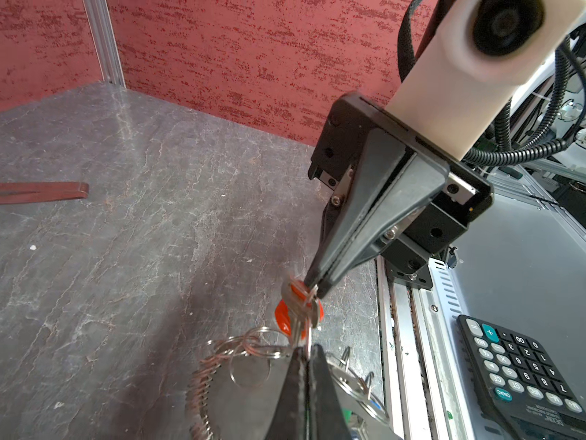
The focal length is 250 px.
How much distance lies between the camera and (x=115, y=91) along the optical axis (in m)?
0.622

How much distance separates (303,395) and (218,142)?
552 millimetres

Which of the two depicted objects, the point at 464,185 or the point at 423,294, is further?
the point at 423,294

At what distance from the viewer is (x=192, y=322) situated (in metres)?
0.277

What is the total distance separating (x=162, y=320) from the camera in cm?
27.4

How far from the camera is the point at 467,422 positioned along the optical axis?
0.822ft

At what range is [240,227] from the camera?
0.388 meters

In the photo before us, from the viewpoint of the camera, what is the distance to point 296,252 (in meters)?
0.375

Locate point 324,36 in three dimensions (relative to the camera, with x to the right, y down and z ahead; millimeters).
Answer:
(71, -384, 548)

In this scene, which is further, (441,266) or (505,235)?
(505,235)

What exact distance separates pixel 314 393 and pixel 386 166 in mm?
91

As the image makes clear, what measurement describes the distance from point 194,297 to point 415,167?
0.897ft

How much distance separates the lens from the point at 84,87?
0.604m

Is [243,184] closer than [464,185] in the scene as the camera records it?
No

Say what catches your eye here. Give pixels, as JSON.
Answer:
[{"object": "red-tagged key", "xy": [285, 318]}]

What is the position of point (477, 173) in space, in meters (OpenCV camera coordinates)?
(0.103, -0.024, 0.132)

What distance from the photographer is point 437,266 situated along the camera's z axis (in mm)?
408

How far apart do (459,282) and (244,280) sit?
34.3 cm
